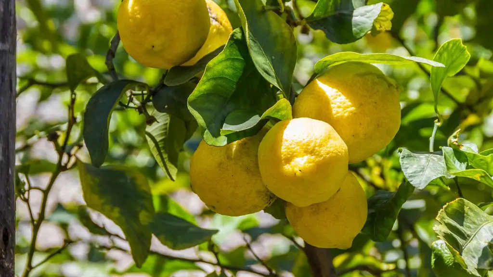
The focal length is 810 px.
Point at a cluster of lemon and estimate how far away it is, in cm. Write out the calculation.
Position in the image: (307, 157)
Opposite edges: (220, 213), (398, 94)
Size in the image = √((398 - 220)² + (213 - 94)²) = 214 px
True size ≈ 15.8 cm
Depth = focal length · true size / size in the image = 810 · 15.8 / 214 = 59.8 cm
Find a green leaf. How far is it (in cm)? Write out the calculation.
Position in the image: (369, 59)
Opposite edges: (317, 61), (444, 65)
Size in the image = √((444 - 317)² + (65 - 61)²) = 127 px
True size ≈ 9.2 cm
Depth = focal length · true size / size in the image = 810 · 9.2 / 127 = 58.7 cm
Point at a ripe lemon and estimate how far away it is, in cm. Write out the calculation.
Position in the image: (354, 106)
Opposite edges: (311, 81), (396, 131)
Size in the image = √((396 - 311)² + (131 - 81)²) = 99 px
True size ≈ 7.2 cm
Depth = focal length · true size / size in the image = 810 · 7.2 / 99 = 58.9 cm
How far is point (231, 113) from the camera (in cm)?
58.2
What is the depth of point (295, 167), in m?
0.553
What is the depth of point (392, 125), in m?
0.599
